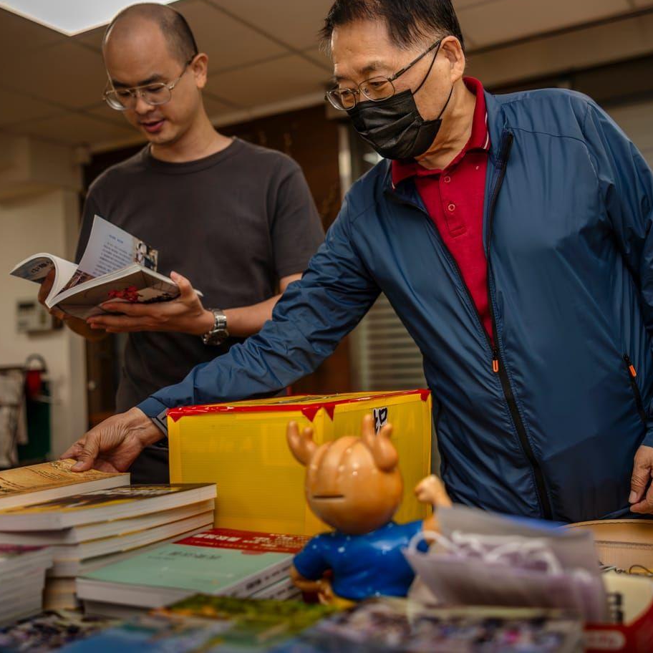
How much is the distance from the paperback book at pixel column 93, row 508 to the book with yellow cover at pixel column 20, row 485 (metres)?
Roughly 0.199m in a straight line.
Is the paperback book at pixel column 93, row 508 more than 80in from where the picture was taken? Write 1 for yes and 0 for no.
0
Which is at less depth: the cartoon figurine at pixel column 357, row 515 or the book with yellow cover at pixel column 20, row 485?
Looks like the cartoon figurine.
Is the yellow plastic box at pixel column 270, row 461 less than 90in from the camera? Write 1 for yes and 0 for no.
1
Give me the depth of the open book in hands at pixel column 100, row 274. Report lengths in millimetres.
About 1468mm from the camera.
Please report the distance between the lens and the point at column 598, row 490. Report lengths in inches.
Maybe 50.6in.
